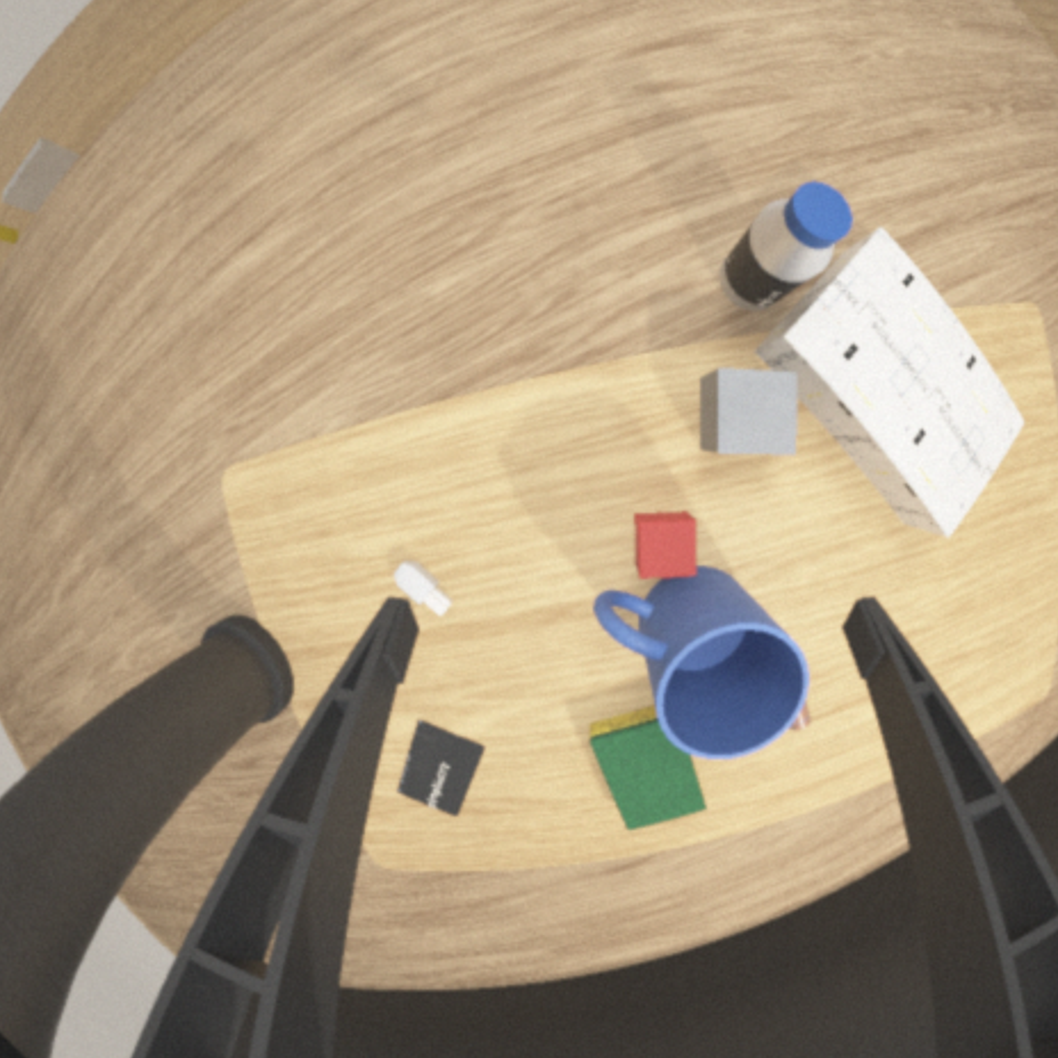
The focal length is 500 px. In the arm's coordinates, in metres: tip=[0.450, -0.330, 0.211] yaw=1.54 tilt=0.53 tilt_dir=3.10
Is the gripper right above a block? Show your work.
Block: pixel (666, 543)
Spot straight below the gripper: (609, 501)
Offset right in the picture ≈ 0.032 m
Offset up in the picture ≈ -0.020 m
Picture right, in the arm's axes = (cos(yaw), sin(yaw)) = (cos(1.54), sin(1.54)) = (0.031, 1.000)
Picture up, in the arm's axes = (-sin(yaw), cos(yaw)) = (-1.000, 0.031)
Move = offset right * picture right + offset up * picture up = 0.032 * (0.031, 1.000) + (-0.020) * (-1.000, 0.031) = (0.021, 0.031) m
Goal = tip + move = (0.450, -0.330) + (0.021, 0.031) = (0.471, -0.299) m
Length of the move = sqrt(0.021^2 + 0.031^2) = 0.037 m
Lined up (within 0.02 m)? 0.037 >= 0.02, so no
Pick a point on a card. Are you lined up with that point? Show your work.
Card: pixel (438, 767)
Spot straight below the gripper: (609, 501)
Offset right in the picture ≈ -0.126 m
Offset up in the picture ≈ -0.209 m
Picture right, in the arm's axes = (cos(yaw), sin(yaw)) = (cos(1.54), sin(1.54)) = (0.031, 1.000)
Picture up, in the arm's axes = (-sin(yaw), cos(yaw)) = (-1.000, 0.031)
Move = offset right * picture right + offset up * picture up = -0.126 * (0.031, 1.000) + (-0.209) * (-1.000, 0.031) = (0.205, -0.132) m
Goal = tip + move = (0.450, -0.330) + (0.205, -0.132) = (0.655, -0.462) m
Length of the move = sqrt(0.205^2 + (-0.132)^2) = 0.244 m
Lined up (within 0.02 m)? 0.244 >= 0.02, so no
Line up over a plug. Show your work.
Plug: pixel (422, 587)
Spot straight below the gripper: (609, 501)
Offset right in the picture ≈ -0.117 m
Offset up in the picture ≈ -0.056 m
Picture right, in the arm's axes = (cos(yaw), sin(yaw)) = (cos(1.54), sin(1.54)) = (0.031, 1.000)
Picture up, in the arm's axes = (-sin(yaw), cos(yaw)) = (-1.000, 0.031)
Move = offset right * picture right + offset up * picture up = -0.117 * (0.031, 1.000) + (-0.056) * (-1.000, 0.031) = (0.052, -0.119) m
Goal = tip + move = (0.450, -0.330) + (0.052, -0.119) = (0.502, -0.449) m
Length of the move = sqrt(0.052^2 + (-0.119)^2) = 0.130 m
Lined up before the move (within 0.02 m)? 0.130 >= 0.02, so no
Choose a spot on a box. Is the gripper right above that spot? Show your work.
Box: pixel (897, 384)
Spot straight below the gripper: (609, 501)
Offset right in the picture ≈ 0.165 m
Offset up in the picture ≈ 0.075 m
Picture right, in the arm's axes = (cos(yaw), sin(yaw)) = (cos(1.54), sin(1.54)) = (0.031, 1.000)
Picture up, in the arm's axes = (-sin(yaw), cos(yaw)) = (-1.000, 0.031)
Move = offset right * picture right + offset up * picture up = 0.165 * (0.031, 1.000) + 0.075 * (-1.000, 0.031) = (-0.070, 0.167) m
Goal = tip + move = (0.450, -0.330) + (-0.070, 0.167) = (0.380, -0.163) m
Length of the move = sqrt((-0.070)^2 + 0.167^2) = 0.181 m
Lined up (within 0.02 m)? 0.181 >= 0.02, so no
